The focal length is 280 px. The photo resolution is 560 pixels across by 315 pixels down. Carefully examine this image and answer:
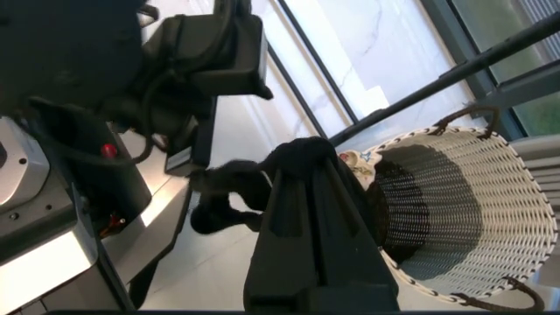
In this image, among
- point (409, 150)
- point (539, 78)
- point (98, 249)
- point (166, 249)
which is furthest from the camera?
point (539, 78)

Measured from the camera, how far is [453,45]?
1191 mm

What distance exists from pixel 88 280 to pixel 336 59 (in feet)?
3.24

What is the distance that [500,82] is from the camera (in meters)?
1.18

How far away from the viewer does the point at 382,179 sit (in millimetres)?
945

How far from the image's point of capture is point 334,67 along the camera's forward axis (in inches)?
40.98

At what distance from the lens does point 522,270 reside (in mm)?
574

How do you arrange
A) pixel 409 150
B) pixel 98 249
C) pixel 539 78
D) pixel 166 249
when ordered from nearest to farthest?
pixel 98 249
pixel 166 249
pixel 409 150
pixel 539 78

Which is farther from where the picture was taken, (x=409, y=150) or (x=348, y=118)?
(x=348, y=118)

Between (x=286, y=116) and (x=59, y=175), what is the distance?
692mm

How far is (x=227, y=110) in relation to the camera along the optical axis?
0.90m

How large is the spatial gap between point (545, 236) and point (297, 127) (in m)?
0.69

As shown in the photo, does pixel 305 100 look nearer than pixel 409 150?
No

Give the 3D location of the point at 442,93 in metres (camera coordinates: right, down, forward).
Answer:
(0.683, -0.270, 1.165)

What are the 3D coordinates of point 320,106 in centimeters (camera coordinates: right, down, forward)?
(15.0, -18.2, 99.9)

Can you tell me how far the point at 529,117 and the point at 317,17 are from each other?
0.96 metres

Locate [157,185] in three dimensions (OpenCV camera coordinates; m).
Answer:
(-0.247, 0.055, 0.575)

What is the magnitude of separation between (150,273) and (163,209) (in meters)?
0.13

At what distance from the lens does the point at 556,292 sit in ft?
3.71

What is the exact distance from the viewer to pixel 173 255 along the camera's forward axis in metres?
0.79

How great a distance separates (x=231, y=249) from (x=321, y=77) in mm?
658

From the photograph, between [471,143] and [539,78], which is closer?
[471,143]

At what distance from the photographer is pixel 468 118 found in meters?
1.19
